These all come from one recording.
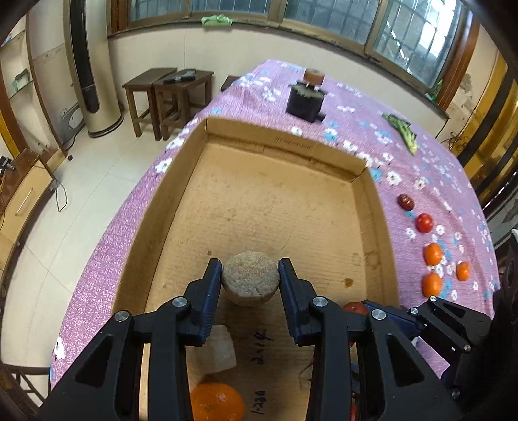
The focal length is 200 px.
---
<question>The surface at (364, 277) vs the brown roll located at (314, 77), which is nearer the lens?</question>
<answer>The surface at (364, 277).</answer>
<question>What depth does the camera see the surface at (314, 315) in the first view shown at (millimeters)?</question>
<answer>73 mm.</answer>
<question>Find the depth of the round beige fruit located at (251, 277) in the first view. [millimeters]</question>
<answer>109 mm.</answer>
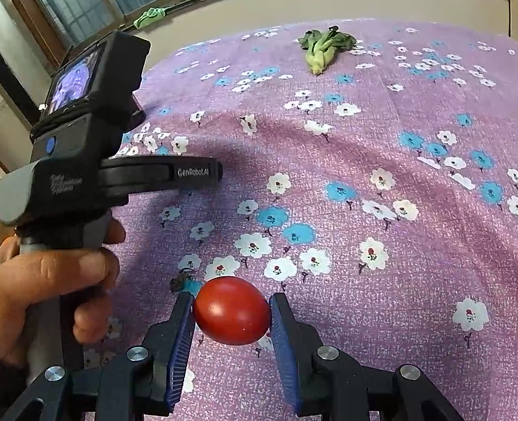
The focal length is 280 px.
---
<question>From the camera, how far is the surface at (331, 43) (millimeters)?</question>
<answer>369 mm.</answer>
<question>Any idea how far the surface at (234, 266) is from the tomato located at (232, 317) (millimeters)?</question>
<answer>92 mm.</answer>
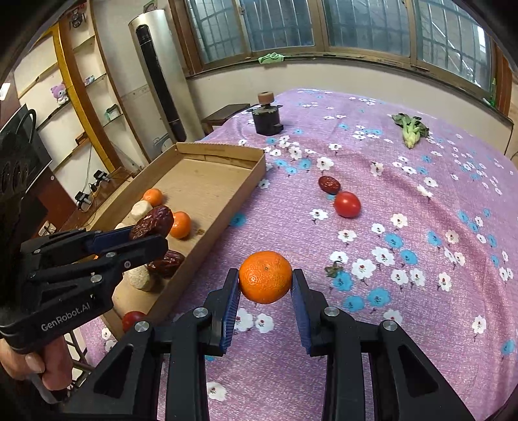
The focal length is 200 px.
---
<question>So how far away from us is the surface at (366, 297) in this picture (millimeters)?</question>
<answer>160 mm.</answer>
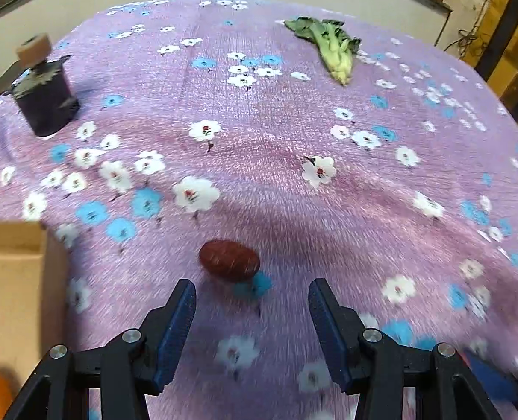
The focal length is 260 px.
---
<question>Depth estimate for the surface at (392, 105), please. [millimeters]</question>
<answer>250 mm.</answer>
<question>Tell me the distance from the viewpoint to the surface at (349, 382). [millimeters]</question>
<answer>63 mm.</answer>
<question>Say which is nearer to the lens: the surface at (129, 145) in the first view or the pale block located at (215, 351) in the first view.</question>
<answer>The pale block located at (215, 351) in the first view.</answer>
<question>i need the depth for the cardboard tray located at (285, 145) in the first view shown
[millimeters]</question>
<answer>215 mm.</answer>
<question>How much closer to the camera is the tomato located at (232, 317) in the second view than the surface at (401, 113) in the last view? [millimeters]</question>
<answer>145 mm.</answer>
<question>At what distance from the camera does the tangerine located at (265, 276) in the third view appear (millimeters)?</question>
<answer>106 mm.</answer>
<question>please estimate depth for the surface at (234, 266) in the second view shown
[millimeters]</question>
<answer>193 mm.</answer>
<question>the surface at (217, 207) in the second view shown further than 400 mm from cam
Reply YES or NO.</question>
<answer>NO.</answer>
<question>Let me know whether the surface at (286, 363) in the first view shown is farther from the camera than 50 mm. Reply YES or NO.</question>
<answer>YES.</answer>
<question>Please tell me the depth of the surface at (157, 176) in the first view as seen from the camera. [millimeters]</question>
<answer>195 mm.</answer>
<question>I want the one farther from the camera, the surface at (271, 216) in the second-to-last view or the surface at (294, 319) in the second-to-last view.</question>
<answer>The surface at (271, 216) in the second-to-last view.</answer>
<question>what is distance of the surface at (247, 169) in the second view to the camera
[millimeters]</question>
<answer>248 mm.</answer>
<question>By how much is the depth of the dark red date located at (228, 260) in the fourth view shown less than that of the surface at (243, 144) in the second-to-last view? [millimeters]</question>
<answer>227 mm.</answer>
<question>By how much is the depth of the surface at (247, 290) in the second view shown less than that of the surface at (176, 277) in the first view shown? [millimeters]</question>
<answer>29 mm.</answer>
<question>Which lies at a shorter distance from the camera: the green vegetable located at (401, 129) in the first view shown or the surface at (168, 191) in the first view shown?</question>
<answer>The surface at (168, 191) in the first view shown.</answer>
